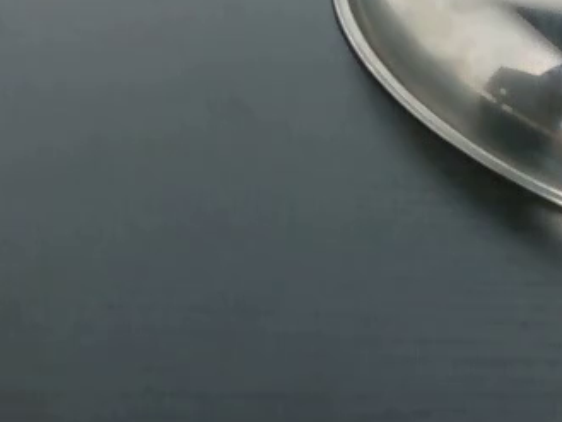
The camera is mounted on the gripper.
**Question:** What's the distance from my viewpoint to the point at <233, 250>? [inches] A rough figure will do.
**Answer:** The point at <233, 250> sits about 9in away.

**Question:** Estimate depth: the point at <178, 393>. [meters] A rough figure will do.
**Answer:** It's about 0.20m away.

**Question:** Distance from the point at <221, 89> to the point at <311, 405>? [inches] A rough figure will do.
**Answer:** It comes to 4in.

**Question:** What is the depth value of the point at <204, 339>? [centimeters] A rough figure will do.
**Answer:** Depth: 21cm.

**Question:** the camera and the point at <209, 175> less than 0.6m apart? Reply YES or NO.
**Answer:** YES.

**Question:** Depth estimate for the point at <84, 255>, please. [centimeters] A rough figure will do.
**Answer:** That's 23cm.

